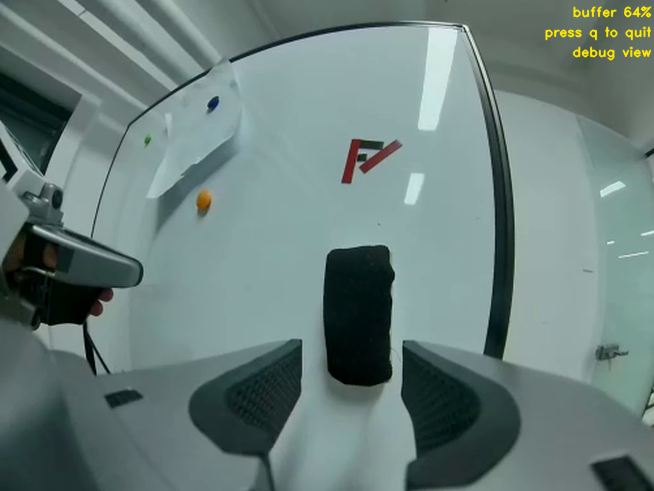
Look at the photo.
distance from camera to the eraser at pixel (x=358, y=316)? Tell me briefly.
Maybe 0.150 m.
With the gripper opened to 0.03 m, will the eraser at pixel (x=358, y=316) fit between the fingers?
no
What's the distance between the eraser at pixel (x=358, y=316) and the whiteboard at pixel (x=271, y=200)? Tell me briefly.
Approximately 0.164 m.
